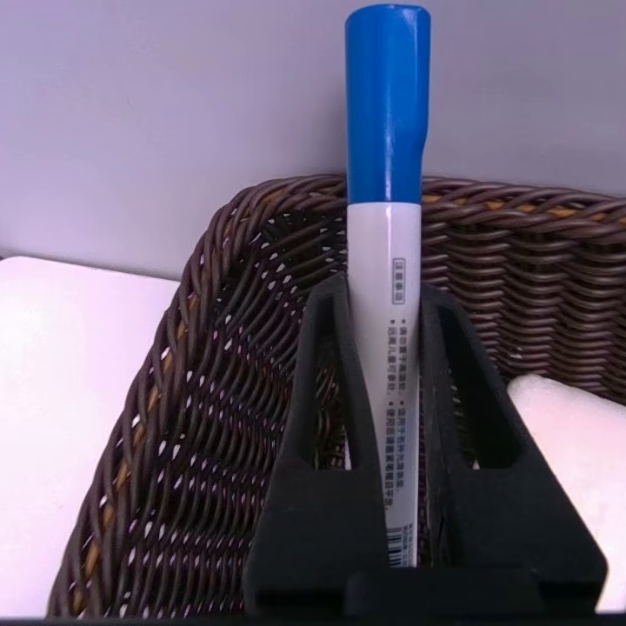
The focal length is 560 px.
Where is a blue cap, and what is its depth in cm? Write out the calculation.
Location: (386, 27)
Edge pixels: (347, 103), (427, 103)
Size in the image = 427 - 347 = 80 px
Real size ≈ 1.7 cm
Distance = focal length × real size / size in the image = 560 × 1.7 / 80 = 11.9 cm
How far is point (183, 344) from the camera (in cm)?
17.6
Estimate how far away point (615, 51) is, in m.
0.13
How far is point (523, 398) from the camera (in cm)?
20.9
